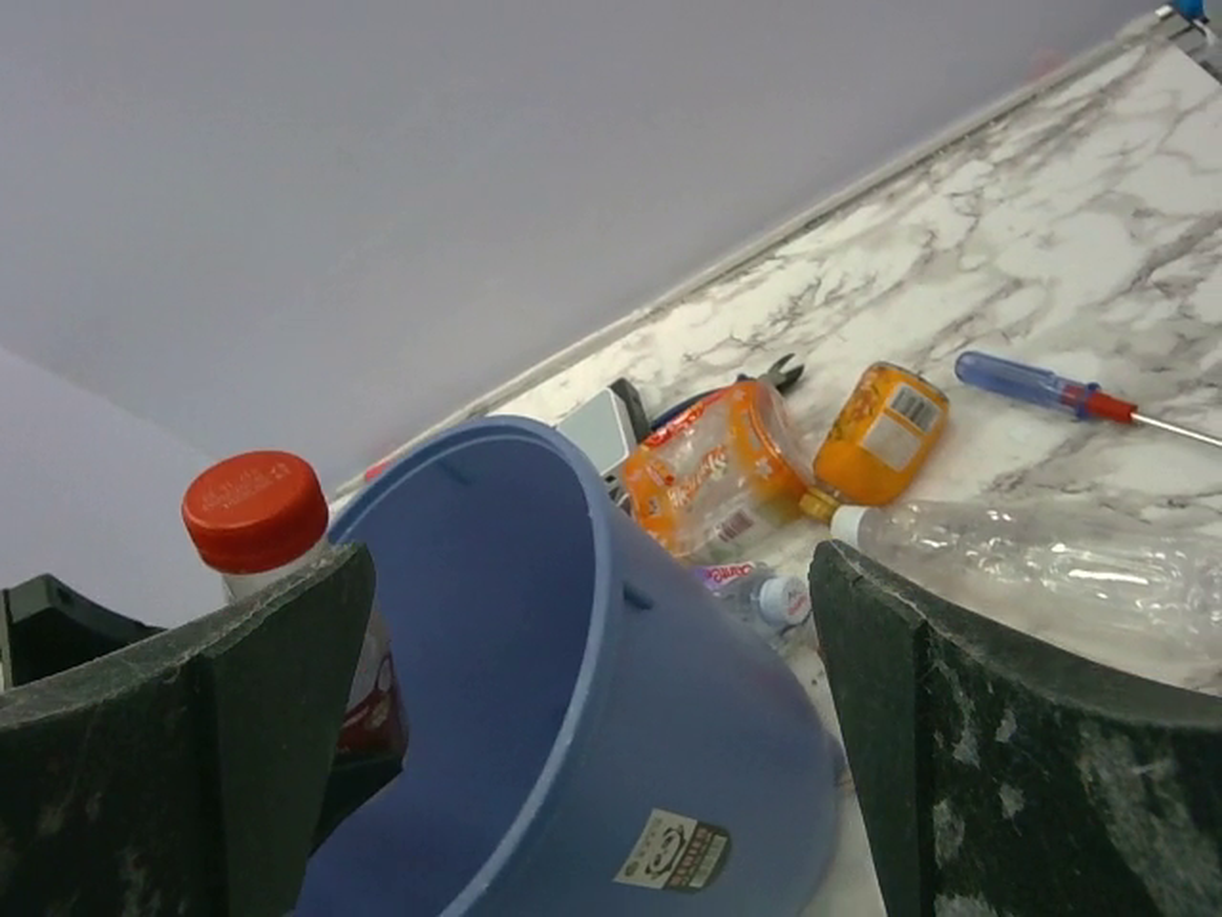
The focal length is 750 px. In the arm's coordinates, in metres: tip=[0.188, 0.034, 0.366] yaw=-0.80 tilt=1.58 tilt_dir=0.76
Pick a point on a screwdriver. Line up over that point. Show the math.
Screwdriver: pixel (1003, 377)
Where the gripper would land: (1038, 881)
Gap right in the picture: about 0.086 m (measured in the arm's xy plane; from this camera angle, the point appears left of the landing spot)
Gap up in the picture: about 0.287 m
Picture right, in the arm's axes = (cos(yaw), sin(yaw)) = (cos(-0.80), sin(-0.80)) = (0.697, -0.717)
Picture up, in the arm's axes = (-sin(yaw), cos(yaw)) = (0.717, 0.697)
Move = gap right * picture right + gap up * picture up = 0.086 * (0.697, -0.717) + 0.287 * (0.717, 0.697) = (0.266, 0.138) m
Target = tip + move = (0.188, 0.034) + (0.266, 0.138) = (0.454, 0.172) m
Distance to move = sqrt(0.266^2 + 0.138^2) = 0.300 m
Lined up to begin with (within 0.02 m)? 0.300 >= 0.02, so no
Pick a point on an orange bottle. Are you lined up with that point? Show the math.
Orange bottle: pixel (888, 425)
Where the gripper would land: (1038, 881)
Gap right in the picture: about 0.012 m (measured in the arm's xy plane; from this camera angle, the point appears left of the landing spot)
Gap up in the picture: about 0.258 m
Picture right, in the arm's axes = (cos(yaw), sin(yaw)) = (cos(-0.80), sin(-0.80)) = (0.697, -0.717)
Picture up, in the arm's axes = (-sin(yaw), cos(yaw)) = (0.717, 0.697)
Move = gap right * picture right + gap up * picture up = 0.012 * (0.697, -0.717) + 0.258 * (0.717, 0.697) = (0.193, 0.171) m
Target = tip + move = (0.188, 0.034) + (0.193, 0.171) = (0.381, 0.205) m
Distance to move = sqrt(0.193^2 + 0.171^2) = 0.258 m
Lined up (within 0.02 m)? 0.258 >= 0.02, so no
